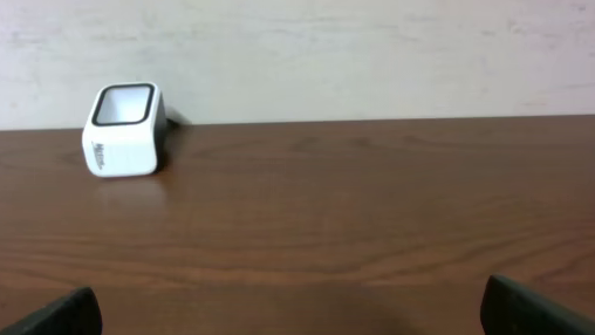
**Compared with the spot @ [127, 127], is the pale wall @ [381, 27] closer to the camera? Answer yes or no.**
no

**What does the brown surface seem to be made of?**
Wood or wood-look laminate

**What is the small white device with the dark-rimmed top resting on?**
It is resting on the brown table.

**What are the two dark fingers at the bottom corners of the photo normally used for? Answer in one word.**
Gripping

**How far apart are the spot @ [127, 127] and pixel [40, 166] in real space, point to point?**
I get 6.2 inches.

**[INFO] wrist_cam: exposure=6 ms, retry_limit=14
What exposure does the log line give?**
6 ms

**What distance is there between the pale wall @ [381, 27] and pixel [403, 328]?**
Best guess: 16.3 inches.

